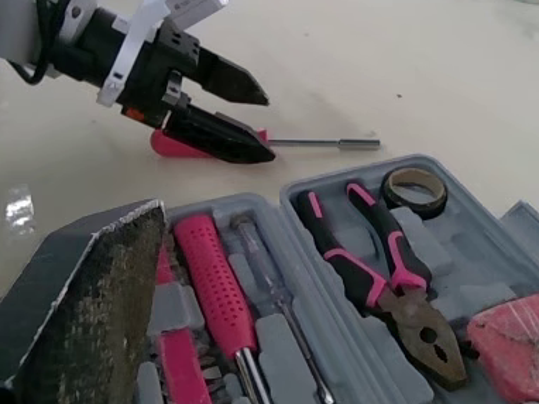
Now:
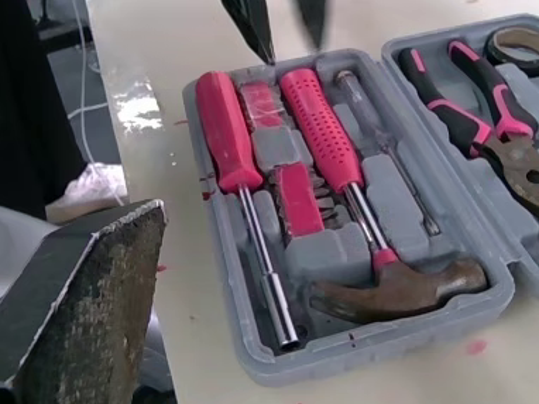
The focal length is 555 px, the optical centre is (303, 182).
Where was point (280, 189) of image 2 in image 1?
[162, 362]
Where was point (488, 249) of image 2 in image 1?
out of view
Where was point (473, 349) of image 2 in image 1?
out of view
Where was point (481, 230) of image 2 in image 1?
[375, 402]
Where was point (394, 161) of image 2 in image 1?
[288, 321]
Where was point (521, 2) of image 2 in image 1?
[416, 136]
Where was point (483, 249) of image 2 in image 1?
out of view
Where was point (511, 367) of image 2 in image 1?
out of view
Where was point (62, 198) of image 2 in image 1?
out of view
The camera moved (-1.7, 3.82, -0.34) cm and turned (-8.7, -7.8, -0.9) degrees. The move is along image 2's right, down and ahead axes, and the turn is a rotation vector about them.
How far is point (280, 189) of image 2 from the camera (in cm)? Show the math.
In image 1: (162, 362)
Lens distortion: small
With the camera's turn undone = (162, 362) rotated by (8.7, 7.8, 0.9) degrees = (242, 268)
Parallax in y = 268 - 189 = 79 px
Pixels from centre = 268 - 182 = 86 px
Depth = (focal length * move down - pixels from centre * move ahead) / parallax = (555 * 3.82 - 86 * (-0.34)) / 79 = (2120.1 - (-29.24)) / 79 = 2149.34 / 79 = 27.2 cm
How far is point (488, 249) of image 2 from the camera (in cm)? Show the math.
In image 1: out of view, so can't triangulate
Depth: about 24.4 cm
